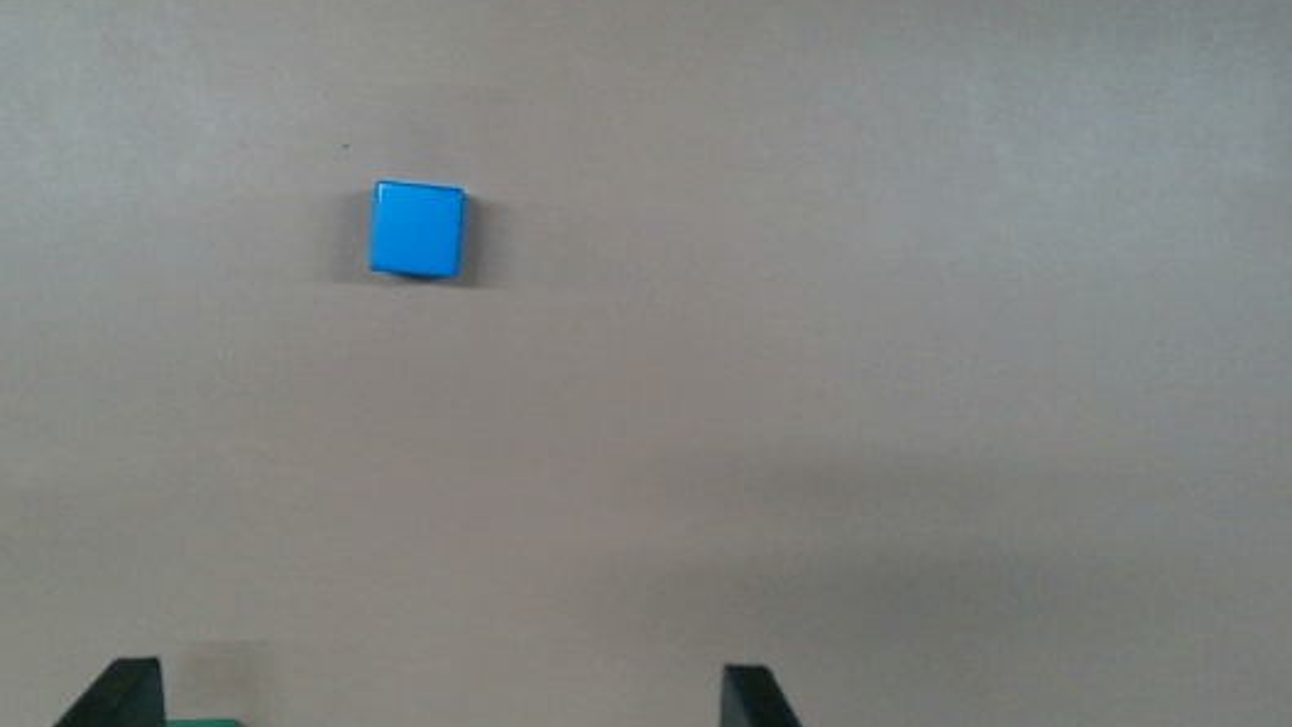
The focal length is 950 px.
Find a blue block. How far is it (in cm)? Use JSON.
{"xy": [419, 219], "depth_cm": 52.6}
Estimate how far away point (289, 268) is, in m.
0.578
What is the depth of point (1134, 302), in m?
0.599
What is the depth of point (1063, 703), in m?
0.628
